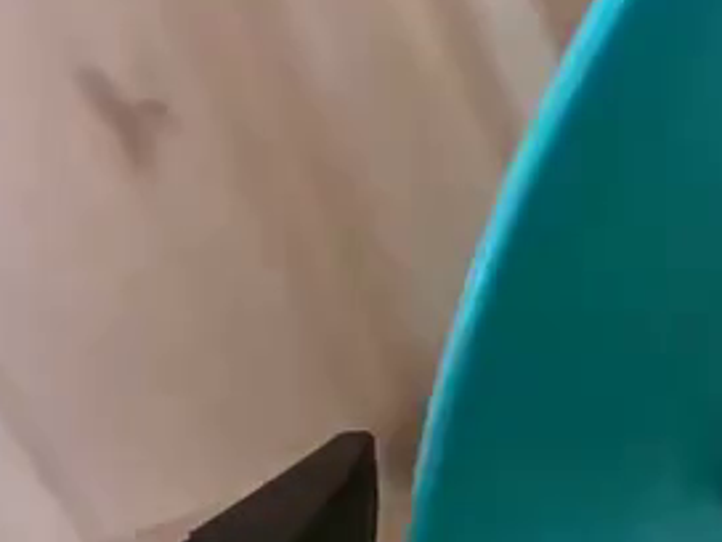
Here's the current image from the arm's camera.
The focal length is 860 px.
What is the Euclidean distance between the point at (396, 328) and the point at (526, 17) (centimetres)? 4.0 centimetres
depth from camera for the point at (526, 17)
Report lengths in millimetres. 99 millimetres
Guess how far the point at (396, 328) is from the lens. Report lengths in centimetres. 10.8 centimetres
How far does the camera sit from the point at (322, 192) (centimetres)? 10.5 centimetres
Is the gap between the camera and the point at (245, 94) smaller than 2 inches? No
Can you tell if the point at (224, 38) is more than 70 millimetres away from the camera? Yes
